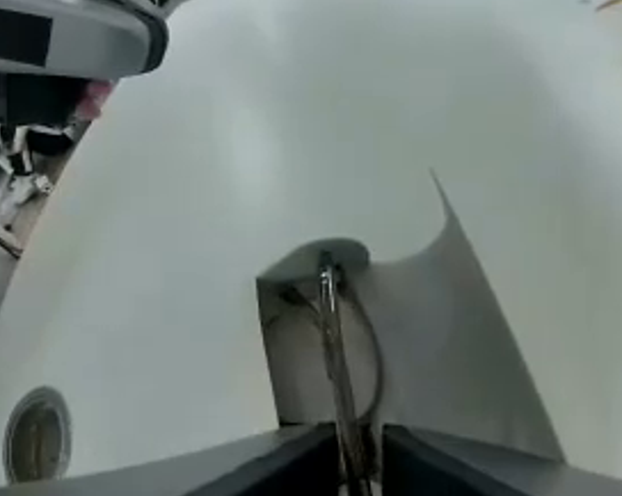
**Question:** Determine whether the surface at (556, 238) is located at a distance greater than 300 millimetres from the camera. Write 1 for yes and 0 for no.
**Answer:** 0

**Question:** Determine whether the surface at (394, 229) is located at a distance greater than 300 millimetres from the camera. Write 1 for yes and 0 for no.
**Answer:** 0

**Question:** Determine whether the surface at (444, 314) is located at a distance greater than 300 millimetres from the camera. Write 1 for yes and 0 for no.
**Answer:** 0

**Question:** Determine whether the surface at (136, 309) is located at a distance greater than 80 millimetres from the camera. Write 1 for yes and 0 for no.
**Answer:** 1

